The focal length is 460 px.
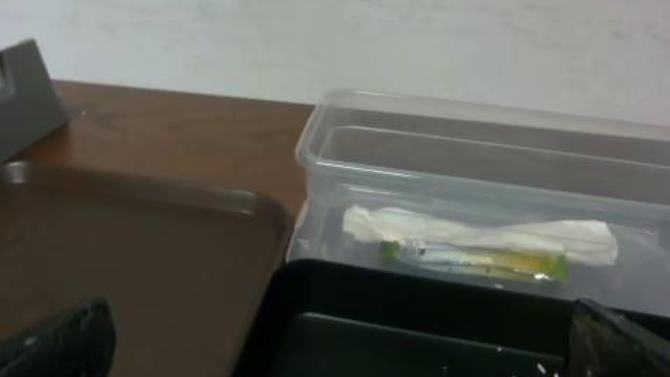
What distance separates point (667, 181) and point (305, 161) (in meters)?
0.31

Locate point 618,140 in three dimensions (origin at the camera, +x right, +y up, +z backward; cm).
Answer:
(23.3, 4.0, -37.4)

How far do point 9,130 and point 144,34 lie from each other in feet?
0.71

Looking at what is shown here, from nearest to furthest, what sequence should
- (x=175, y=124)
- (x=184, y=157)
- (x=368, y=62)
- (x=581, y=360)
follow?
1. (x=581, y=360)
2. (x=184, y=157)
3. (x=175, y=124)
4. (x=368, y=62)

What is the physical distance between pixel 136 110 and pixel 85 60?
13.3 cm

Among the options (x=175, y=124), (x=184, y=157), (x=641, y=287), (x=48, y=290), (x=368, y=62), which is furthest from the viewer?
(x=368, y=62)

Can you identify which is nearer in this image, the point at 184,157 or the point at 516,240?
the point at 516,240

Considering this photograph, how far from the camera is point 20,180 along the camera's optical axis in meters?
0.42

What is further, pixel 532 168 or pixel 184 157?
pixel 184 157

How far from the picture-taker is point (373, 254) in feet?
1.14

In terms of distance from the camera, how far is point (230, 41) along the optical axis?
0.59 meters

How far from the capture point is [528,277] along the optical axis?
1.083 feet

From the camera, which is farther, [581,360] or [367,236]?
[367,236]

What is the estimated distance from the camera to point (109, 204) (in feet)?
1.31

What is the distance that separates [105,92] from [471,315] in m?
0.55

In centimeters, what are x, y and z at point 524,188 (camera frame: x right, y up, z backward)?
(12.6, 0.0, -30.4)

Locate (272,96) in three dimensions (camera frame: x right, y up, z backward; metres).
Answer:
(-0.085, 0.126, -0.622)

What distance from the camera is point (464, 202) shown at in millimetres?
319

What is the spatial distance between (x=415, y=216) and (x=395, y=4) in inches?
12.41

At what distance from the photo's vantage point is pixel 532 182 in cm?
40.4

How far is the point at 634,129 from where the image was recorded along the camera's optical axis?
37.3 cm

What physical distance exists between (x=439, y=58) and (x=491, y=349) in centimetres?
38.3

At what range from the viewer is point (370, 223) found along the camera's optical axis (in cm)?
35.9
